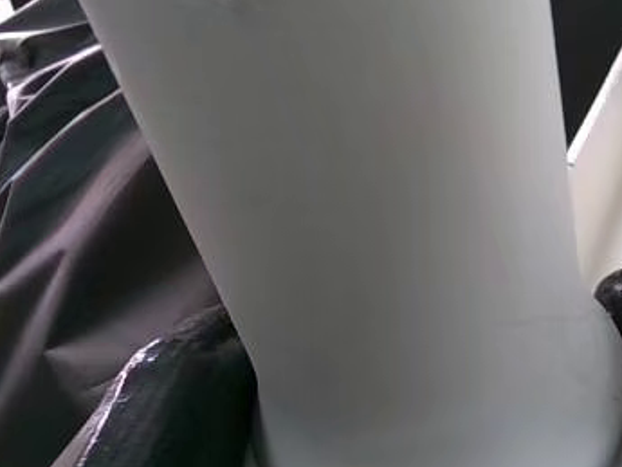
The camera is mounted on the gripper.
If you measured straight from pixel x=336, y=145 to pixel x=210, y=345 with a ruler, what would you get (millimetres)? 30
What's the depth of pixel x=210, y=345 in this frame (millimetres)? 77
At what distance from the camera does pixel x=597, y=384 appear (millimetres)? 71
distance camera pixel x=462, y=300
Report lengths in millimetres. 62
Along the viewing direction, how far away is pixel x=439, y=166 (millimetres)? 58
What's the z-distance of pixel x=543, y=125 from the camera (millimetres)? 62
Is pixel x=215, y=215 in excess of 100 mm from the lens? No.
